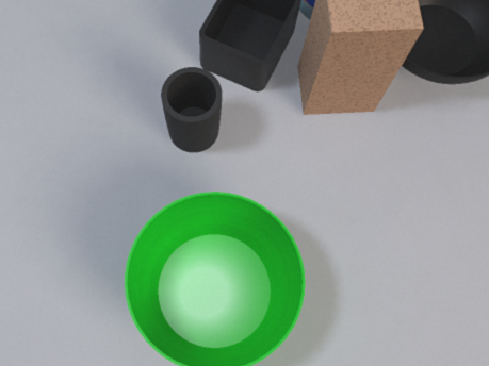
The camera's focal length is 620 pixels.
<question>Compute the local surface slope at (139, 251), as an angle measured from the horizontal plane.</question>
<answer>77°</answer>
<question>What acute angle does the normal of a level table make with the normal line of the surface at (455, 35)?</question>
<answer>0°</answer>
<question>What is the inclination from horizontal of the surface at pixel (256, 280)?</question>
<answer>0°</answer>
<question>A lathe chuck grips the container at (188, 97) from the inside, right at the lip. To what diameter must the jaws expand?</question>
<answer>3.4 centimetres</answer>
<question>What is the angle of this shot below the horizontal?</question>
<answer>72°</answer>
